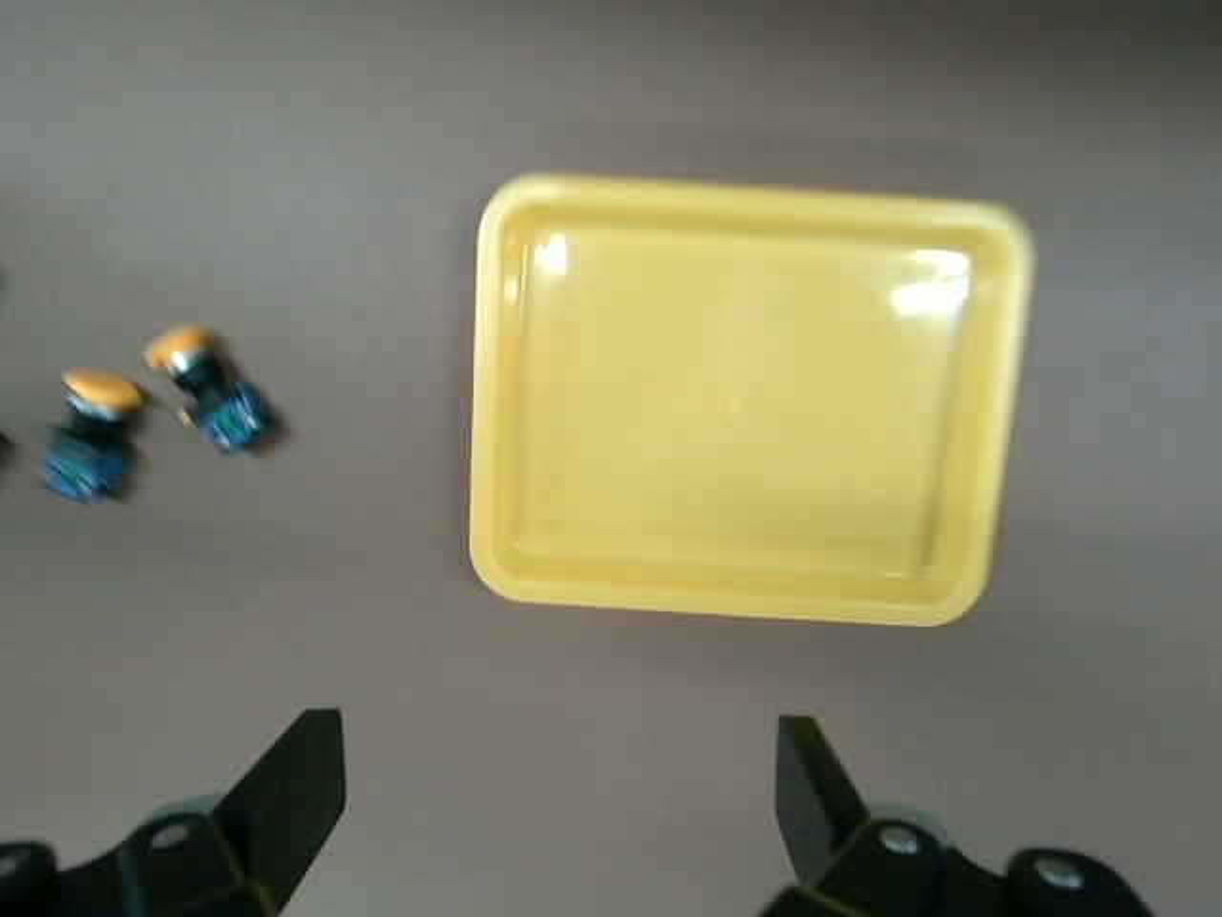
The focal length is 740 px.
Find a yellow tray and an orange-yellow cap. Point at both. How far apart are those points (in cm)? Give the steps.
Yellow tray: at (745, 390), depth ≈ 48.4 cm
Orange-yellow cap: at (188, 339), depth ≈ 46.5 cm
Difference in the image plane ≈ 35.8 cm
Depth difference = 48.4 - 46.5 = 1.9 cm
Distance = sqrt(difference in the image plane^2 + depth difference^2) = sqrt(35.8^2 + 1.9^2) = 35.9 cm
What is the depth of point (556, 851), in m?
0.539
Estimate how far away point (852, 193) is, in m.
0.463
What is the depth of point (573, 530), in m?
0.502
